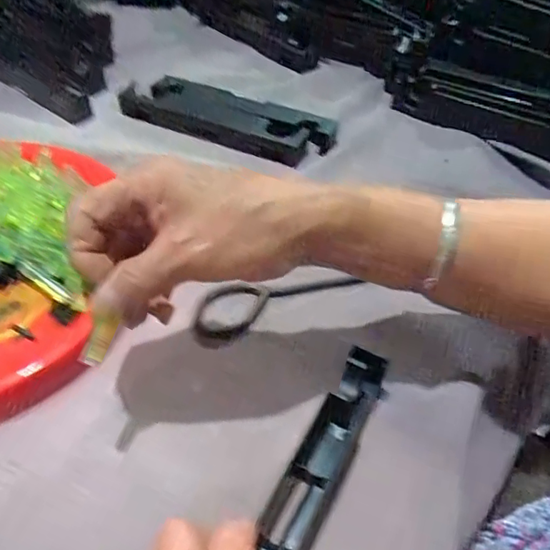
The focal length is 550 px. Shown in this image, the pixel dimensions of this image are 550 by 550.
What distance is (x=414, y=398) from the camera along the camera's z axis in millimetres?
345

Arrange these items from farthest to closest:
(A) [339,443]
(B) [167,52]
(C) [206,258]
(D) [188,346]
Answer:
(B) [167,52], (D) [188,346], (A) [339,443], (C) [206,258]

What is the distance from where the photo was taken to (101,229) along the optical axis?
27.0 cm

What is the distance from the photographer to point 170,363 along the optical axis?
1.149 feet

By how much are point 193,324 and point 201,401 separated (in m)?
0.055

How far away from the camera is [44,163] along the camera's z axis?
1.445 ft

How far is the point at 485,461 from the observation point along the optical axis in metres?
0.350

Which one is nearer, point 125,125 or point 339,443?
point 339,443

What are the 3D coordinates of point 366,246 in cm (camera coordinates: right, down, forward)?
(4.8, -1.5, 28.3)

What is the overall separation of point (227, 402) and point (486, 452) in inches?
6.72

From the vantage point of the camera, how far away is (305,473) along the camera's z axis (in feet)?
1.008

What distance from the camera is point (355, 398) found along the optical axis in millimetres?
328

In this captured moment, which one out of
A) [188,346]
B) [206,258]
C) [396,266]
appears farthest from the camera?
[188,346]

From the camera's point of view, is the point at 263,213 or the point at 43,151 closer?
the point at 263,213

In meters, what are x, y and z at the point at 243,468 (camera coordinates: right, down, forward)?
(-0.018, 0.109, 0.307)

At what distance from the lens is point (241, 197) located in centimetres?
25.7

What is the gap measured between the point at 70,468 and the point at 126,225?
5.61 inches

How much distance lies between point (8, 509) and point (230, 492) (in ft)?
0.381

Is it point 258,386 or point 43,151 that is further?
point 43,151

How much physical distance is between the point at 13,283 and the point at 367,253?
0.257m

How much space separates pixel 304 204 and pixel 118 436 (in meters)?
0.175

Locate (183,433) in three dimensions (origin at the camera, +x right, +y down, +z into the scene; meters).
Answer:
(-0.054, 0.093, 0.322)

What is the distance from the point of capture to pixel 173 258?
9.86 inches
